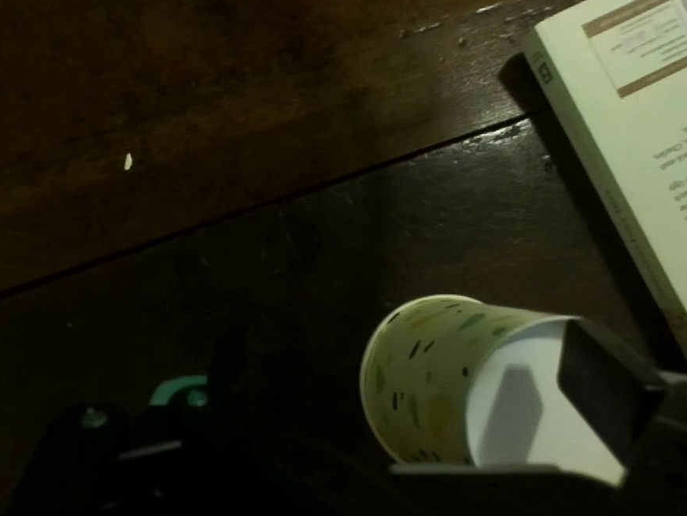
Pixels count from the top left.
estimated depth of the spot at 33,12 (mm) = 297
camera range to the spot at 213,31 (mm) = 301
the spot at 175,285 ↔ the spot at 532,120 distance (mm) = 195
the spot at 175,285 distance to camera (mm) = 269
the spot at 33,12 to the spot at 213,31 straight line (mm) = 96
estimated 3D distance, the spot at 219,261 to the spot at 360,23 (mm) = 146
